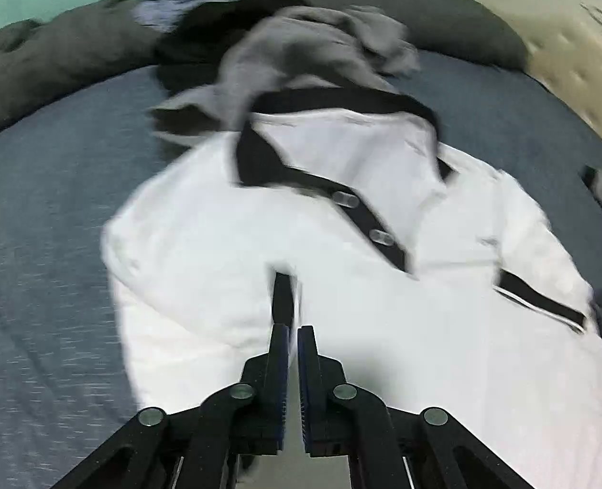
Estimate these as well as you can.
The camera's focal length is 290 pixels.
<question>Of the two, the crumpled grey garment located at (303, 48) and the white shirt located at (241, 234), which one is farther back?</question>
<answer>the crumpled grey garment</answer>
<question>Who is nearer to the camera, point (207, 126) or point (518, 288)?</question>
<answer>point (518, 288)</answer>
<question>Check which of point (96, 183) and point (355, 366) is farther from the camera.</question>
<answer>point (96, 183)</answer>
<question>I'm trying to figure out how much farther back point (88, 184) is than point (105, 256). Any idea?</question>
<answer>6 centimeters</answer>
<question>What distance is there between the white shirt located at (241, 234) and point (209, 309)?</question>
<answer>6 centimeters</answer>
